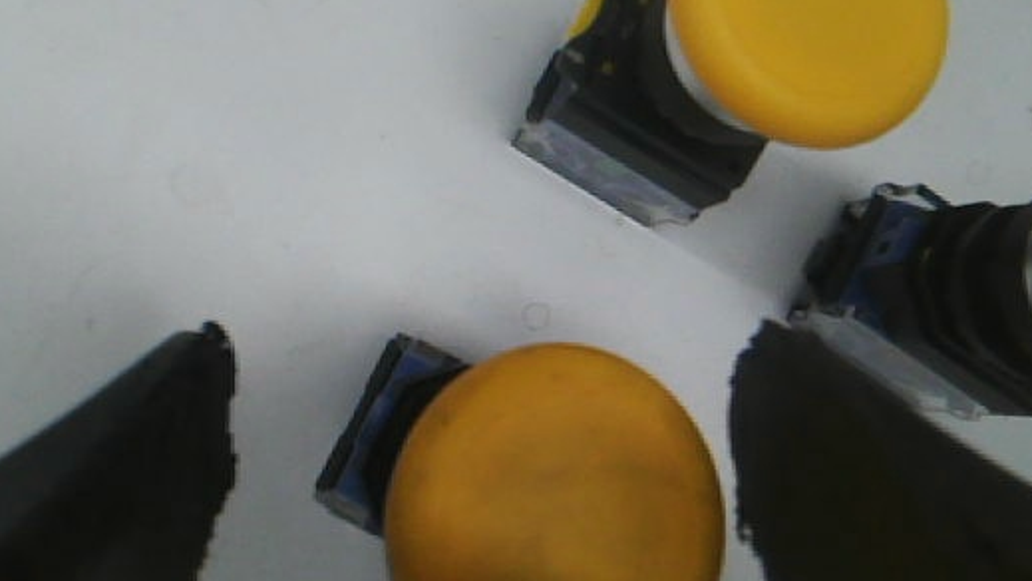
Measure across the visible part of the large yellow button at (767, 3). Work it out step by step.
Physical size ≈ 3.8 cm
Edges: (669, 3), (947, 3)
Size in the image = 947 − 669 = 278 px
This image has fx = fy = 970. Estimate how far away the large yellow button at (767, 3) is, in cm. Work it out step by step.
Distance = focal length × physical size ÷ size in the image = 970 × 3.8 ÷ 278 = 13.3 cm
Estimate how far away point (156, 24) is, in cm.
17.9
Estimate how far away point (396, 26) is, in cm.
18.9
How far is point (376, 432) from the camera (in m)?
0.150
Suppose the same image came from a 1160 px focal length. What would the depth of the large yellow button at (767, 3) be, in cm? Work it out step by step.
Distance = focal length × physical size ÷ size in the image = 1160 × 3.8 ÷ 278 = 15.9 cm
